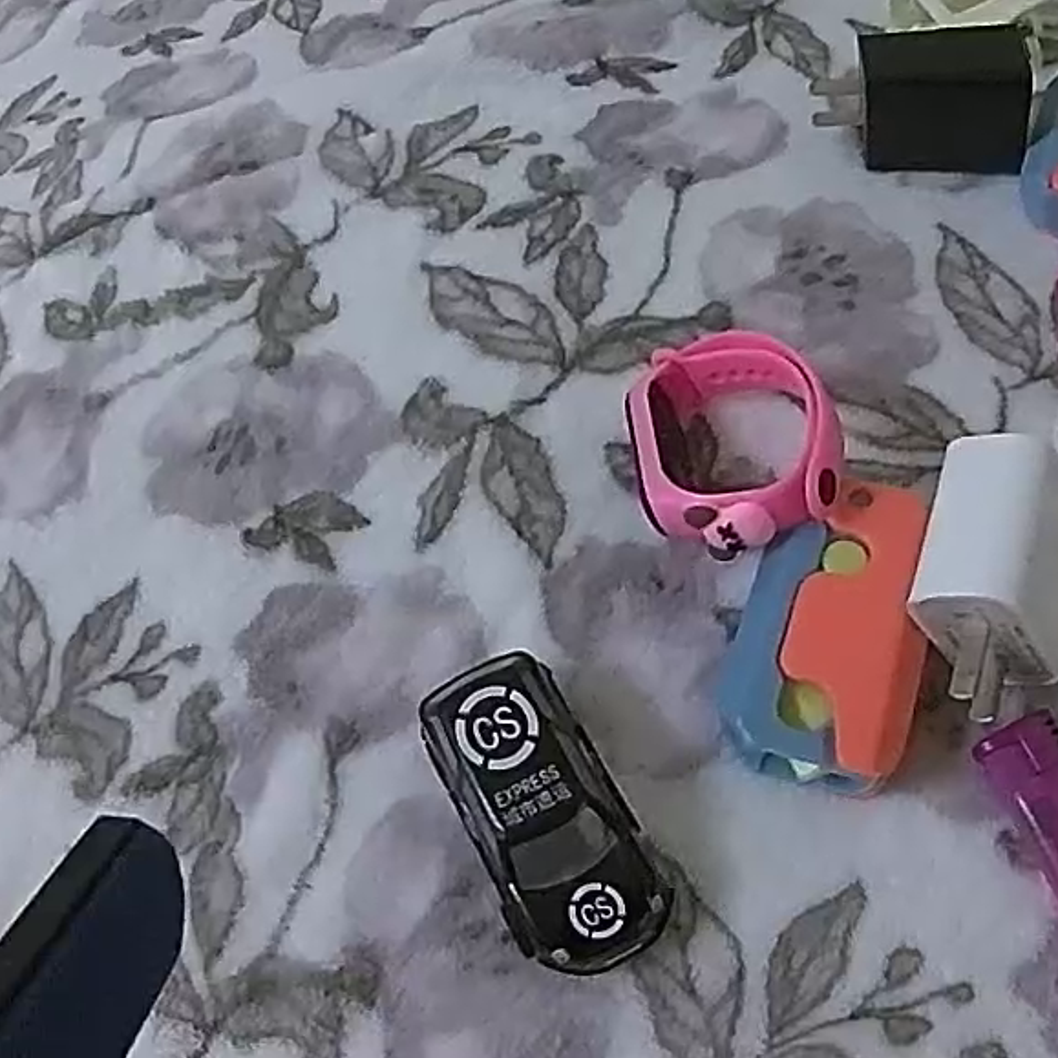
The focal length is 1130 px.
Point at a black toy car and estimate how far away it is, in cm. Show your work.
Pixel: (558, 839)
Edges: (468, 672), (618, 964)
Apparent span = sqrt((618 - 468)**2 + (964 - 672)**2) = 328 px
Actual span ~ 7.0 cm
Depth = focal length * actual span / apparent span = 1130 * 7.0 / 328 = 24.1 cm
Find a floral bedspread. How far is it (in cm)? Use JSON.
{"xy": [121, 346], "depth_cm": 33.4}
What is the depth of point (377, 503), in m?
0.29
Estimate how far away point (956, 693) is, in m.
0.25
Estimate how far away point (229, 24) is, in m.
0.42
